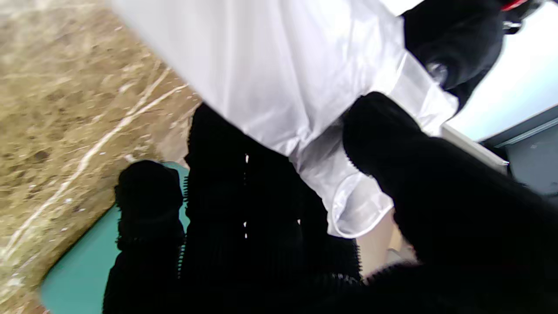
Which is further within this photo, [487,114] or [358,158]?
[487,114]

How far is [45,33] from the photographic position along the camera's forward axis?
129mm

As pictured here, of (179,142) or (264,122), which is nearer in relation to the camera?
(264,122)

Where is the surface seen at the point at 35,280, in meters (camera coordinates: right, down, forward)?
(-0.251, 0.133, 0.248)

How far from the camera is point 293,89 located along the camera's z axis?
0.089 meters

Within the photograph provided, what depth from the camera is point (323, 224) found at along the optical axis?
0.102 metres

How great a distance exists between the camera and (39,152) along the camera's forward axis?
6.64 inches

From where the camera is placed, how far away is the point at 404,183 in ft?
0.205

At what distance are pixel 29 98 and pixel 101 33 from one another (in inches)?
2.37

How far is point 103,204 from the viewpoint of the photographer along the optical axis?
288 mm

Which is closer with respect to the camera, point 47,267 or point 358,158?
point 358,158

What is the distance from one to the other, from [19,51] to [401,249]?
3.072 feet

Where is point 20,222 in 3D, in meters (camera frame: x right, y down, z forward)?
(-0.199, 0.053, 0.185)

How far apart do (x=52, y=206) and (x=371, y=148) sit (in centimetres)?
26.7

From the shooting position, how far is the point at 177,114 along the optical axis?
1.062 ft

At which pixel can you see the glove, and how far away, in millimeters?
[279,73], 86 millimeters

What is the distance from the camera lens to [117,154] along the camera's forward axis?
0.255 meters

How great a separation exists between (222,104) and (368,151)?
0.176 ft
